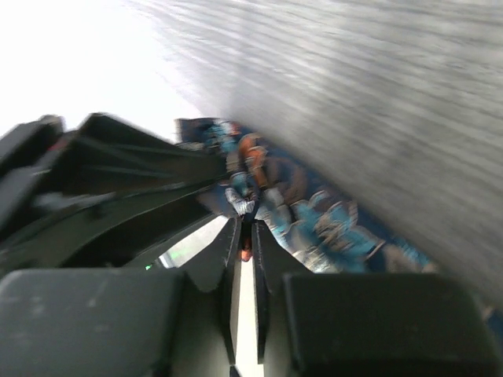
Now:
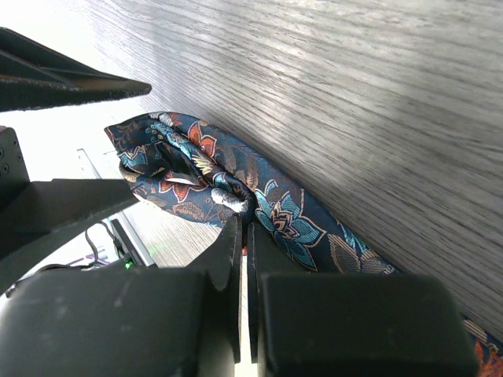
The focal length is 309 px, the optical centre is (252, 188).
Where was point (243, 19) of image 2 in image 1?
[297, 49]
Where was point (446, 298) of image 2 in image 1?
on the gripper
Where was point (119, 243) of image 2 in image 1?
hidden
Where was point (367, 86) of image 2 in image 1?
[418, 120]
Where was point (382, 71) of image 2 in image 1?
[435, 109]
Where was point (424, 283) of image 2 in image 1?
on the gripper
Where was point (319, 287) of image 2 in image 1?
on the gripper
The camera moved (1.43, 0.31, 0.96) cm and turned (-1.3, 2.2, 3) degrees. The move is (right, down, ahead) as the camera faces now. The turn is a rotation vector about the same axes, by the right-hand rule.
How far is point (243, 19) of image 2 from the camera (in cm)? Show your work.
Same point in image 1: (297, 49)
Lens distortion: small
Corrected for the turn = (297, 49) rotated by (1.3, -2.2, -3) degrees = (278, 39)
Parallax in x = 278 - 243 = 35 px
Pixels from centre = 278 - 252 = 26 px
Depth = (focal length * move right - pixels from centre * move ahead) / parallax = (309 * 1.43 - 26 * 0.96) / 35 = (441.87 - 24.96) / 35 = 416.91 / 35 = 11.9 cm
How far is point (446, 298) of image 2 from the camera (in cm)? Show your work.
Same point in image 1: it moves with the camera, so can't triangulate
Depth by eye ~ 3.3 cm
